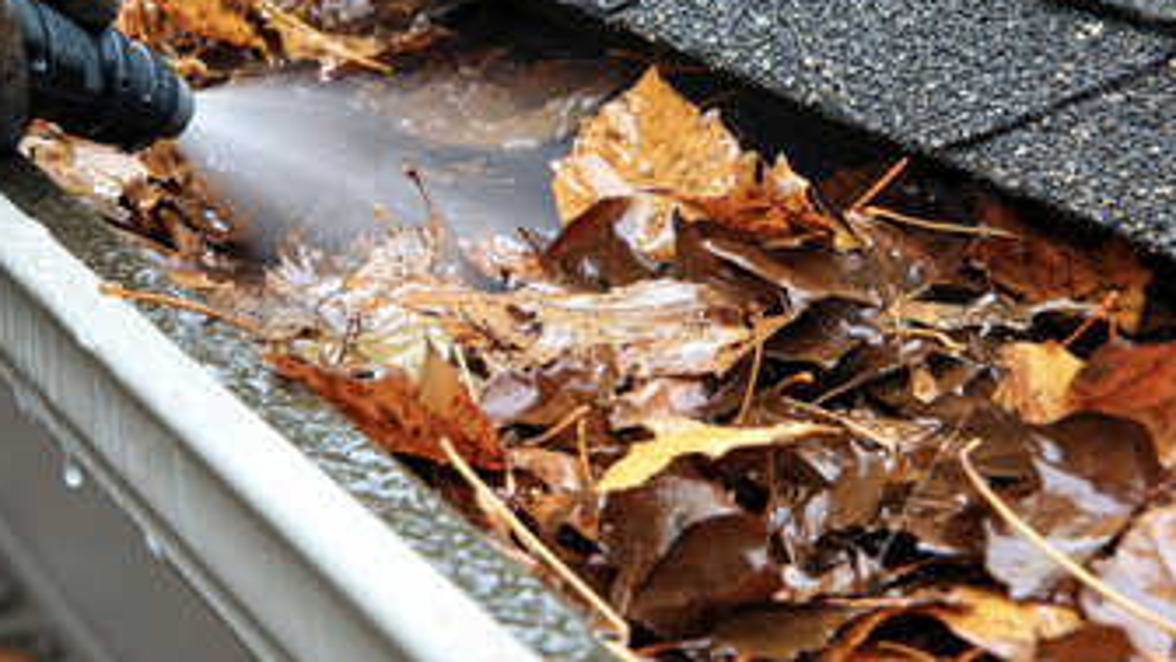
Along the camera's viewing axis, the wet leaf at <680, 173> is 65.3 cm out.
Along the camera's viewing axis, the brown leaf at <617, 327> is 60.8 cm out.
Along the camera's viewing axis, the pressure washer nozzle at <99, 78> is 71.4 cm out.
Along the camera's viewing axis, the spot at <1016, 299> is 60.2 cm out.
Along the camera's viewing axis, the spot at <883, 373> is 58.9 cm out.
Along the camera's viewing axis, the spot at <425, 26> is 75.6 cm out.
